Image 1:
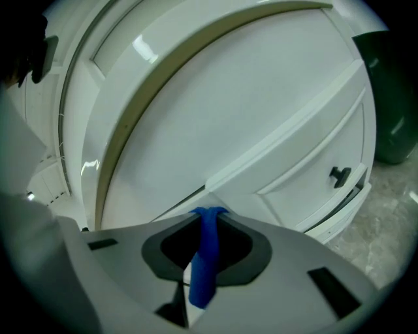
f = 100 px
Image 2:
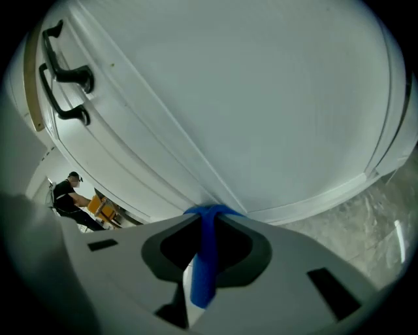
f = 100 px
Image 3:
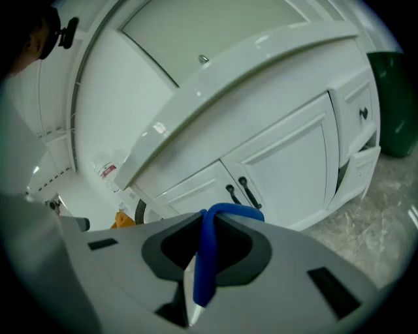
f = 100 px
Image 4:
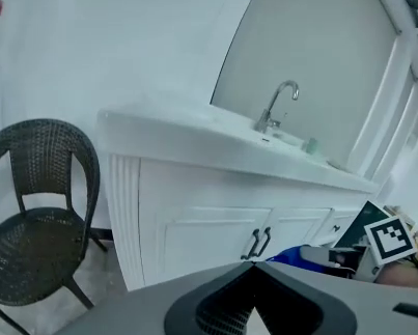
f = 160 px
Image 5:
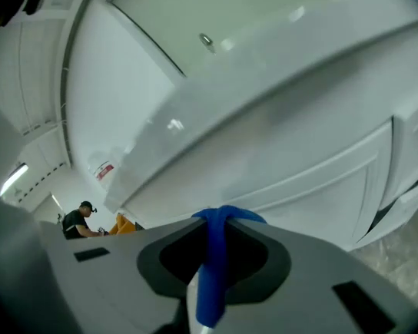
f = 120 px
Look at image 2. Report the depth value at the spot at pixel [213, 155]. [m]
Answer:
0.075 m
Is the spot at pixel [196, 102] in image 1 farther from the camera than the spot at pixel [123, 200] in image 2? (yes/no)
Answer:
no
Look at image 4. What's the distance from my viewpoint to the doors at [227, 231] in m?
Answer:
0.356 m
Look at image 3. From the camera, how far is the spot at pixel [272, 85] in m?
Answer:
0.131 m
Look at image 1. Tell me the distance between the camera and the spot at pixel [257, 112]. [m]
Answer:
0.070 m
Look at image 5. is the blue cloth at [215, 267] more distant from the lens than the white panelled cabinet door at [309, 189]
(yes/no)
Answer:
no
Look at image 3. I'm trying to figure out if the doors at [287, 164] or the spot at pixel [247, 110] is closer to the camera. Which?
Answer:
the spot at pixel [247, 110]
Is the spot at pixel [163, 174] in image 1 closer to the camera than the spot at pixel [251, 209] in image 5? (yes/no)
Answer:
yes
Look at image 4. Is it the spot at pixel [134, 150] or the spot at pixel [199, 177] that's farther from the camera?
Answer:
the spot at pixel [199, 177]
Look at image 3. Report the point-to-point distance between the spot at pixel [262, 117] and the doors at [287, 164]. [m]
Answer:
0.128 m
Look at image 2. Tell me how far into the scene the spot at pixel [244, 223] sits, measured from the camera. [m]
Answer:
0.077 m
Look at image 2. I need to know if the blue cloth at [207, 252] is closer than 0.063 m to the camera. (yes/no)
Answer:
no
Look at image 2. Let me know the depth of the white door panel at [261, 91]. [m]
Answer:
0.040 m
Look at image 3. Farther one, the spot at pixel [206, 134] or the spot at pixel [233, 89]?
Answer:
the spot at pixel [206, 134]
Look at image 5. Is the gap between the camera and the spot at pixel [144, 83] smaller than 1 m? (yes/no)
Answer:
yes
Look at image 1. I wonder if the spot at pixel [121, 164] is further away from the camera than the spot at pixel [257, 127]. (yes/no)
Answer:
yes
